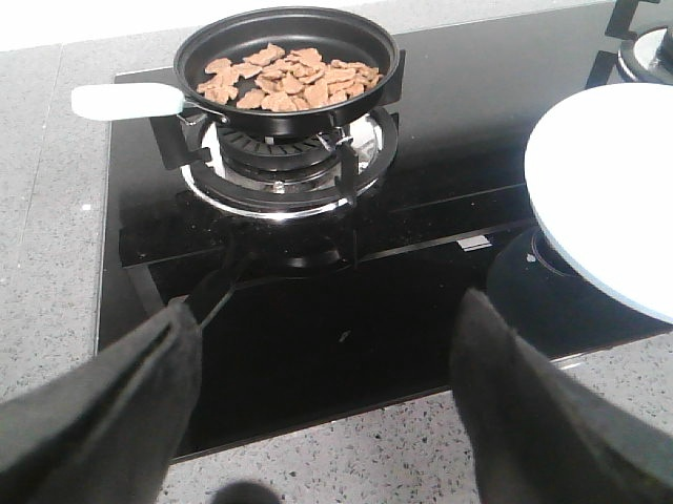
### Work out how much farther pixel [245, 228] lies from the camera than pixel [585, 312] does. Answer in centimetres. Tell me briefly.
In this image, pixel [245, 228] is behind pixel [585, 312] by roughly 5.8 centimeters.

### Work out how much farther the meat at pixel [289, 77] lies from the camera than pixel [396, 474] does. Answer in centimetres. Tell me briefly.
In this image, the meat at pixel [289, 77] is behind pixel [396, 474] by roughly 12.4 centimeters.

### Work out how much farther pixel [170, 190] lies from the camera than pixel [493, 281] does. Answer in centimetres. Tell me briefly.
In this image, pixel [170, 190] is behind pixel [493, 281] by roughly 7.3 centimeters.

### Where along the depth axis is the black frying pan at pixel [216, 40], counting from the camera (centimetres)? Tell me briefly.
The black frying pan at pixel [216, 40] appears at a camera distance of 42.1 centimeters.

